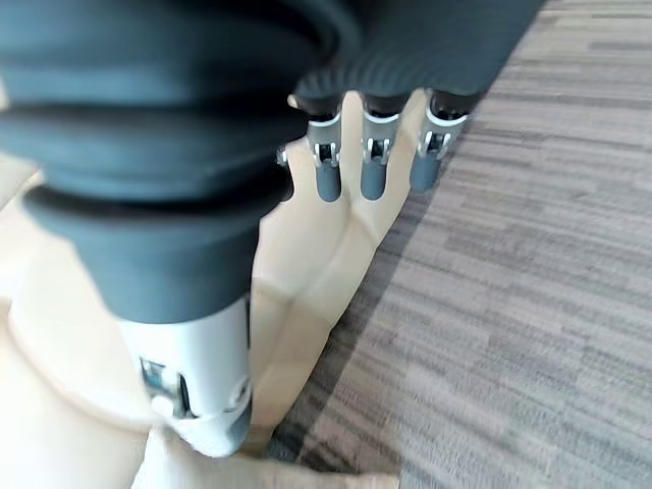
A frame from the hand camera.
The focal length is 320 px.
depth check: the surface at 21,71 beyond the surface at 379,36?
=> no
Is distance camera to the surface at 499,408 smaller than 100 centimeters?
=> yes
i need the depth for the surface at 582,297
=> 54.4 centimeters
What is the Euclidean distance between the surface at 330,109 and the surface at 499,408?
=> 57.9 centimeters
Of the surface at 337,251 and the surface at 182,230, which lies nearer to the camera?
=> the surface at 182,230
camera to the surface at 330,109 distance pls
=> 11.4 centimeters
how far between the surface at 21,71 and the surface at 337,251
=> 47.9 centimeters
